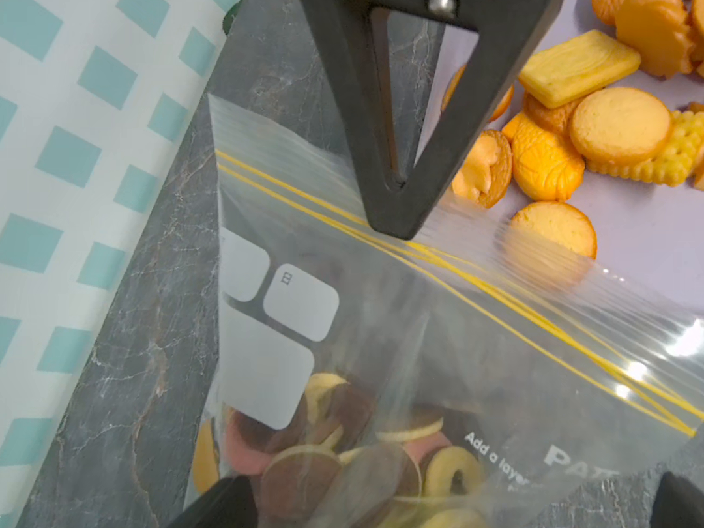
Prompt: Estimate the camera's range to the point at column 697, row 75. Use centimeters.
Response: 18.0 centimeters

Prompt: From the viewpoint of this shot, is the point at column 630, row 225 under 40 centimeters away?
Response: yep

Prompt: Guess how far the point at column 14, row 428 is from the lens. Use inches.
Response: 14.0 inches

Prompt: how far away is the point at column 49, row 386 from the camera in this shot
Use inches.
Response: 14.5 inches

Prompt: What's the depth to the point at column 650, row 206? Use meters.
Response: 0.177 meters

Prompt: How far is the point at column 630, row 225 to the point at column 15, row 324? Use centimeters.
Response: 38.3 centimeters

